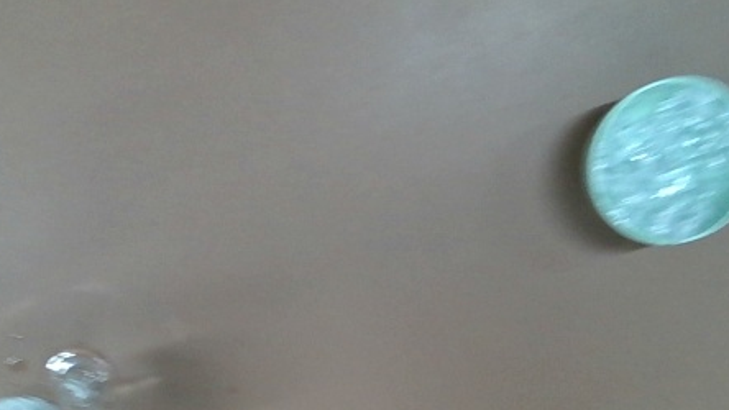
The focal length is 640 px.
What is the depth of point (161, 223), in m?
0.580
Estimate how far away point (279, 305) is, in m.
0.590
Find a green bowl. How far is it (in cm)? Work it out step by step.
Pixel: (675, 154)
Endpoints: (639, 89), (712, 234)
Size in the image = √((712 − 639)² + (234 − 89)²) = 162 px
True size ≈ 13.4 cm
Depth = focal length × true size / size in the image = 640 × 13.4 / 162 = 52.9 cm
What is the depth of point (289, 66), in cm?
55.6
